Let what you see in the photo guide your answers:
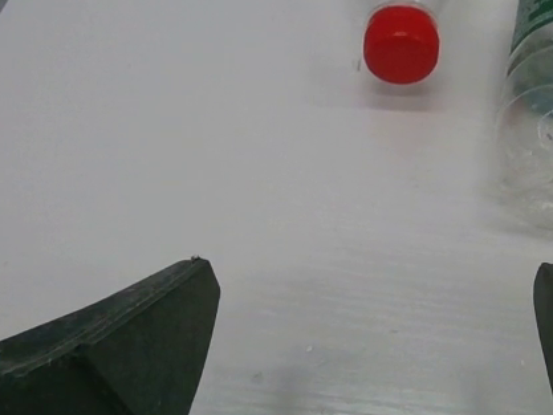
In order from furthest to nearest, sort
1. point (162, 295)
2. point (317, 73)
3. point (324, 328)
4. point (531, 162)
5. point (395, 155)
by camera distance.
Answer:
point (317, 73) > point (395, 155) > point (324, 328) > point (531, 162) > point (162, 295)

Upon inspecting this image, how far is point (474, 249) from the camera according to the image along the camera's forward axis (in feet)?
0.729

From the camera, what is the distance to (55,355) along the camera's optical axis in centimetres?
9.1

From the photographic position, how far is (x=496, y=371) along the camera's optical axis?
197 millimetres

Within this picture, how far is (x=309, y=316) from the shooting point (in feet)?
0.728

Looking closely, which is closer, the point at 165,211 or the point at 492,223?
the point at 492,223

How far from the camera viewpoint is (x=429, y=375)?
0.202 metres

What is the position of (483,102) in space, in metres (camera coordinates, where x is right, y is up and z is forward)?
(0.097, 0.049, 0.258)

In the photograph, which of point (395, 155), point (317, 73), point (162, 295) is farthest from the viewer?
point (317, 73)

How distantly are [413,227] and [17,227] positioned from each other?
0.166 m

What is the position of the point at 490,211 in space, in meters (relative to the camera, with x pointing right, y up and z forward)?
(0.089, -0.002, 0.229)

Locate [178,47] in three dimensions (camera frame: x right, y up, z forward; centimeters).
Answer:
(-4.8, 8.1, 30.6)

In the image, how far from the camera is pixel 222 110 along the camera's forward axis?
28.1 centimetres

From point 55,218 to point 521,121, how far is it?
0.196 meters

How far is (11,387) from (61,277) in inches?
7.01

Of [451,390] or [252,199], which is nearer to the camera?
[451,390]

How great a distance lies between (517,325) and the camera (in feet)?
0.668

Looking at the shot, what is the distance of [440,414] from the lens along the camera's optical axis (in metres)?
0.194

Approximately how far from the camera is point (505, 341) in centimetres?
20.2

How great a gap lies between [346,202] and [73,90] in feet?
0.488

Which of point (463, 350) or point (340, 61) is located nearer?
point (463, 350)

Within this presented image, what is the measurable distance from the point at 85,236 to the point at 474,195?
0.164 metres

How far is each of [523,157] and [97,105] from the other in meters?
0.201
